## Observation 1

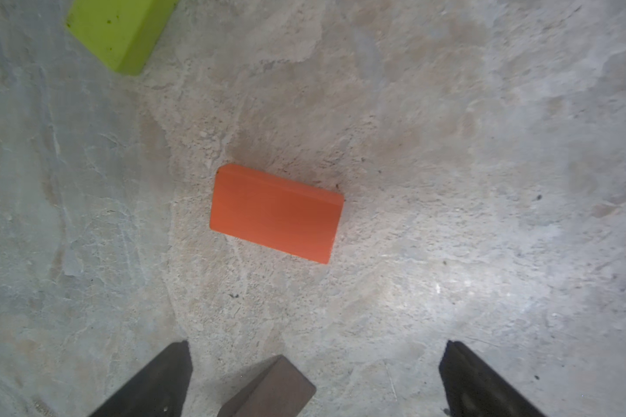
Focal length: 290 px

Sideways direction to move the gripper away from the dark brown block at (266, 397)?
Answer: right
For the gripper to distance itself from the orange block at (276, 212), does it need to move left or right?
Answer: right
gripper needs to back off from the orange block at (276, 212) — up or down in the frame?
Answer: down
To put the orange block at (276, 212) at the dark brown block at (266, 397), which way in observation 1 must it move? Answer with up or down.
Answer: down
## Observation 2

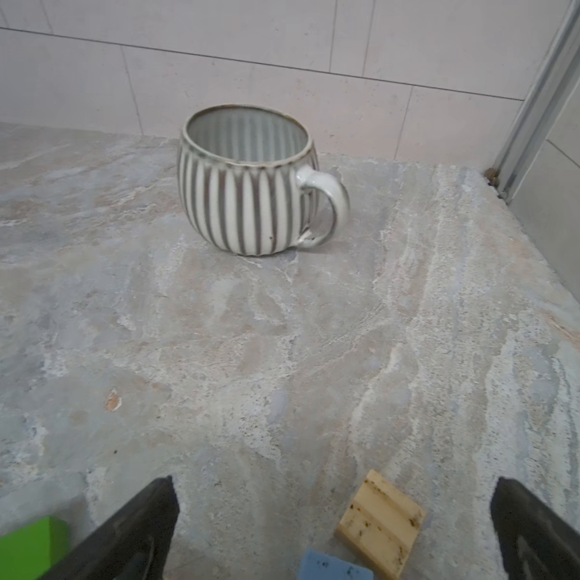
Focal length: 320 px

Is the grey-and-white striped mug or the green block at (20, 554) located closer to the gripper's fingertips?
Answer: green block
